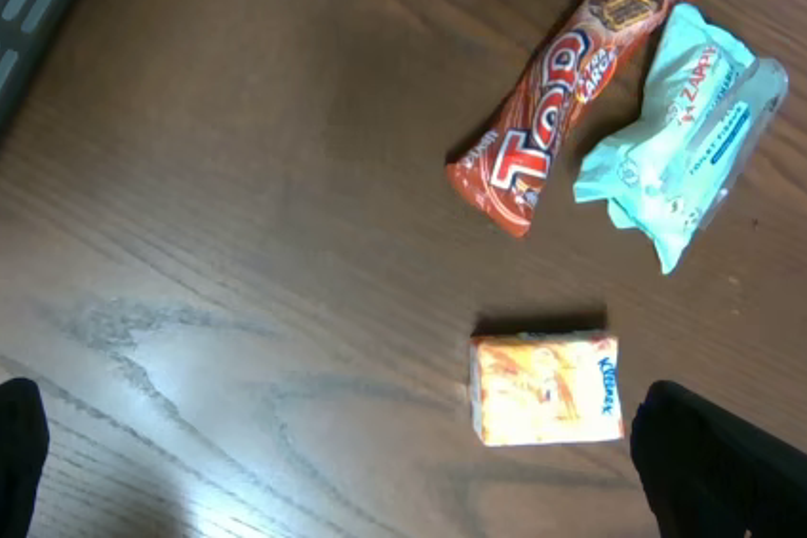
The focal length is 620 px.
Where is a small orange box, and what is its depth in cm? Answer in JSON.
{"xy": [543, 379], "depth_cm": 30.8}
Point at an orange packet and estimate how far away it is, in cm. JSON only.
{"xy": [499, 173], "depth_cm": 31.4}
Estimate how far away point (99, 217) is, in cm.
32.3
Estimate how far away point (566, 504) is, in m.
0.338
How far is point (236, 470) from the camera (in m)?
0.326
